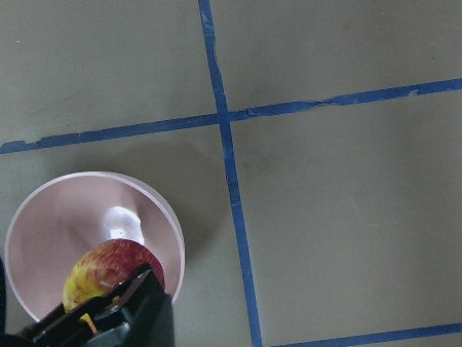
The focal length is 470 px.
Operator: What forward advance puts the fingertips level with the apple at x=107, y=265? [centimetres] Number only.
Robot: 21.5
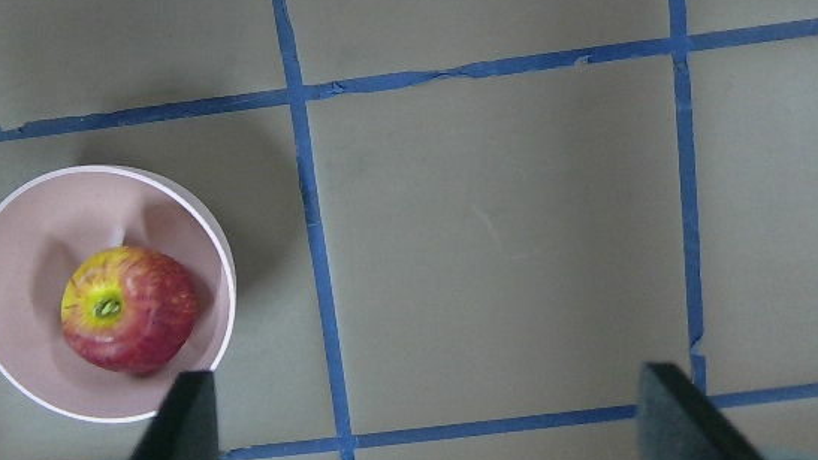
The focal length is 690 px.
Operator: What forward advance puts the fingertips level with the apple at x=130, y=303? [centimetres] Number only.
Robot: 22.5
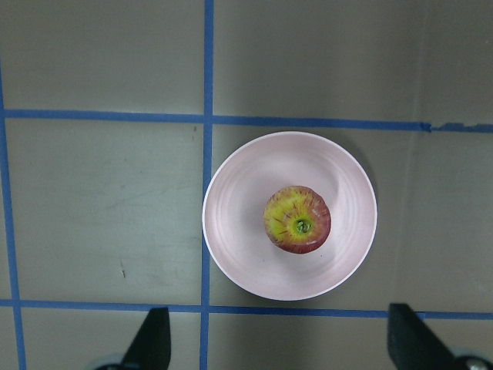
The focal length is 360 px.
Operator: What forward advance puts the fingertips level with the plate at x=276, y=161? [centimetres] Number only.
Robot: 26.3
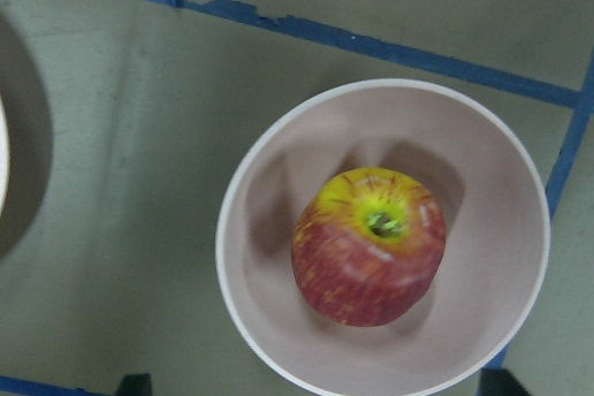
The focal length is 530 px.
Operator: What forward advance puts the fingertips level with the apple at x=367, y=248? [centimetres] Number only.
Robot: 8.5
